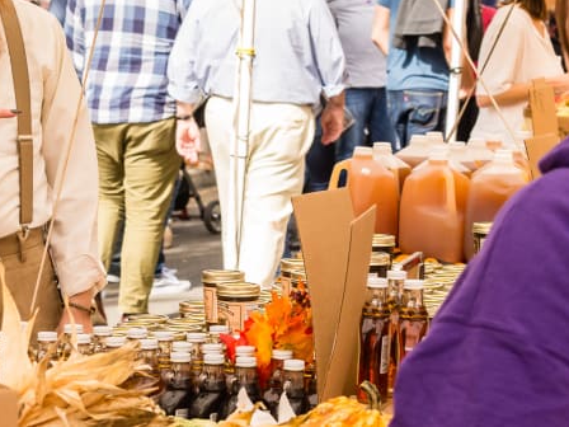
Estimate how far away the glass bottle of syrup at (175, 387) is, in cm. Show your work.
Edge pixels: (182, 351), (172, 415)
Real size ≈ 12.0 cm
Apparent size = sqrt((182 - 172)^2 + (415 - 351)^2) = 65 px
Focal length ≈ 1460 px
Distance from the camera = focal length * real size / apparent size = 1460 * 12.0 / 65 = 269.5 cm
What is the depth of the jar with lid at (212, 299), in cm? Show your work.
Edge pixels: (216, 269), (216, 323)
Real size ≈ 11.9 cm
Apparent size = 323 - 269 = 54 px
Distance from the camera = focal length * real size / apparent size = 1460 * 11.9 / 54 = 321.7 cm
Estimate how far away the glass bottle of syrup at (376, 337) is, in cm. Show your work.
Edge pixels: (385, 278), (380, 399)
Real size ≈ 23.4 cm
Apparent size = sqrt((385 - 380)^2 + (399 - 278)^2) = 121 px
Distance from the camera = focal length * real size / apparent size = 1460 * 23.4 / 121 = 282.3 cm
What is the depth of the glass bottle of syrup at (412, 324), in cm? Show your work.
Edge pixels: (407, 279), (403, 359)
Real size ≈ 15.4 cm
Apparent size = sqrt((407 - 403)^2 + (359 - 279)^2) = 80 px
Distance from the camera = focal length * real size / apparent size = 1460 * 15.4 / 80 = 281.1 cm
